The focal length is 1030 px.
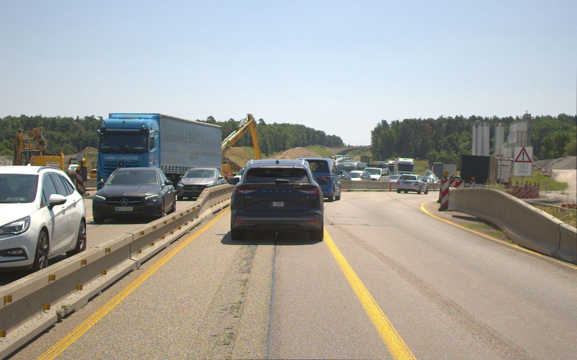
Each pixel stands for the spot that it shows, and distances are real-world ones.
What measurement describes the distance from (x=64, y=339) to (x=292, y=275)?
5578 millimetres

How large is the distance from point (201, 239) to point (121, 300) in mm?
9196

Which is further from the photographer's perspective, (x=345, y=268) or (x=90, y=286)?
(x=345, y=268)

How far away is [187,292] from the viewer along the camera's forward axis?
39.3 feet

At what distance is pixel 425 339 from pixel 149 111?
42404mm

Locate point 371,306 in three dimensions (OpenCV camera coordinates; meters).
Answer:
(0.90, 1.38, 10.99)

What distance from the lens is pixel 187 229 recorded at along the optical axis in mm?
21043

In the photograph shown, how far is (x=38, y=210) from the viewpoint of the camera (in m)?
13.7

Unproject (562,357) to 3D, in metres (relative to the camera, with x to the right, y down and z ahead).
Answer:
(2.21, 1.45, 8.25)

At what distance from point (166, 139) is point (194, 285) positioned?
37.0 metres

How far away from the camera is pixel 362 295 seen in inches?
471

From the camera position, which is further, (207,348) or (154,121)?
(154,121)

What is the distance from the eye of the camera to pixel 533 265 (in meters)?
16.5

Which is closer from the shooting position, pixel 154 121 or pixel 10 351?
pixel 10 351

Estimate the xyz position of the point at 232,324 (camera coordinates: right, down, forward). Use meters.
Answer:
(-0.51, 1.38, 9.69)

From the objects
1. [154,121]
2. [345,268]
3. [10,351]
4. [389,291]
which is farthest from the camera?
[154,121]

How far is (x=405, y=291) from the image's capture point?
1231cm

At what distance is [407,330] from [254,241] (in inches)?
410

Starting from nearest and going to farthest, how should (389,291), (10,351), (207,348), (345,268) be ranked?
(10,351)
(207,348)
(389,291)
(345,268)

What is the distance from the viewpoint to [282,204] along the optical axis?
18798 mm

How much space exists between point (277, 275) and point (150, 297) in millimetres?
2656

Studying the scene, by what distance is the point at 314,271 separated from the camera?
14.5 metres

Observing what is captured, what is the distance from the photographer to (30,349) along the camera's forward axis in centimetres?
839
